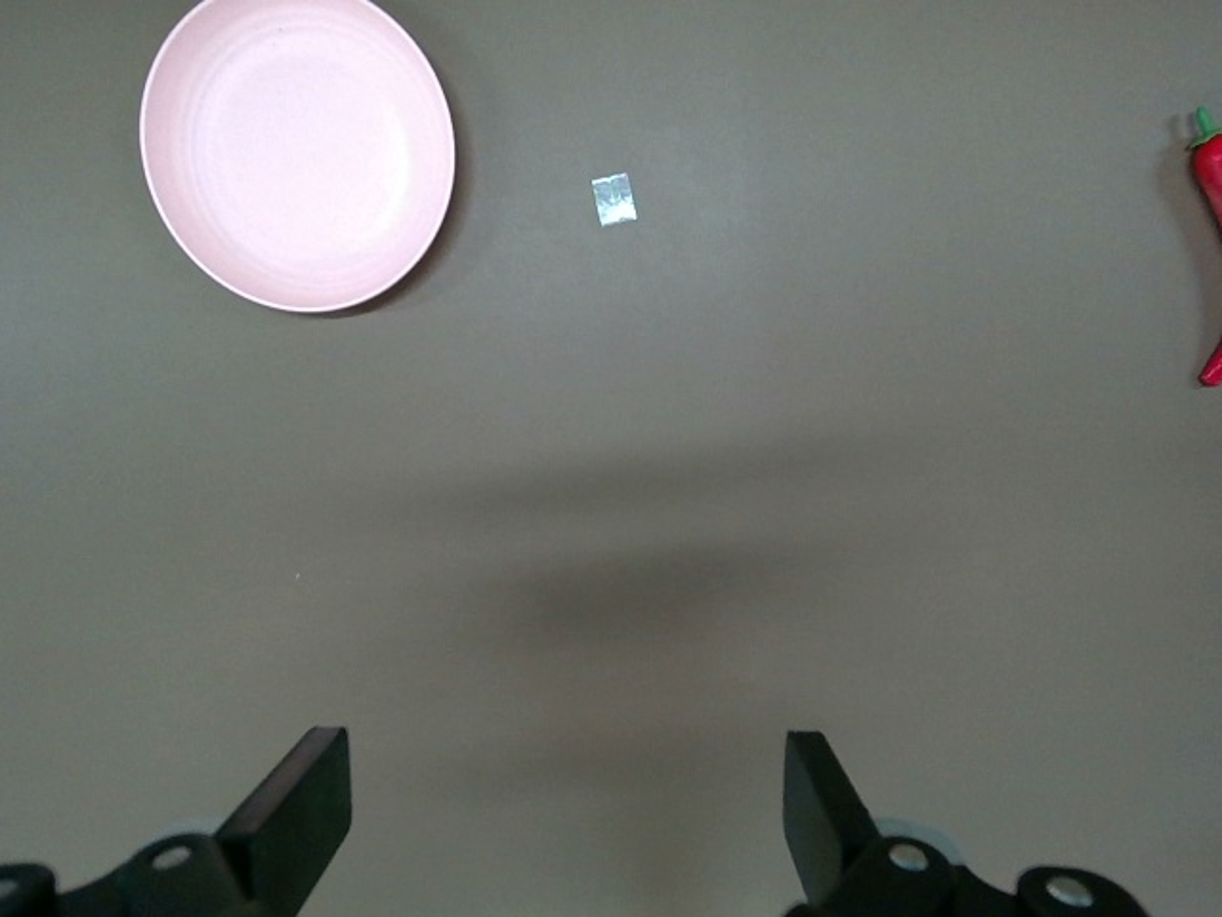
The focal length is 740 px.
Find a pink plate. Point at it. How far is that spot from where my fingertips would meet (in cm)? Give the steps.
Where the fingertips would meet: pixel (570, 746), depth: about 16.4 cm
Pink plate: pixel (298, 132), depth: about 47.9 cm
Ahead = object depth - fingertip depth = 47.9 - 16.4 = 31.5 cm
Right of the fingertips: about -19.7 cm
Down from the fingertips: about -28.0 cm
Distance = sqrt(ahead^2 + right^2 + down^2) = sqrt(31.5^2 + (-19.7)^2 + (-28.0)^2) = 46.5 cm
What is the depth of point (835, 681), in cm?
54.9
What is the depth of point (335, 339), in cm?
50.9
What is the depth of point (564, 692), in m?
0.56
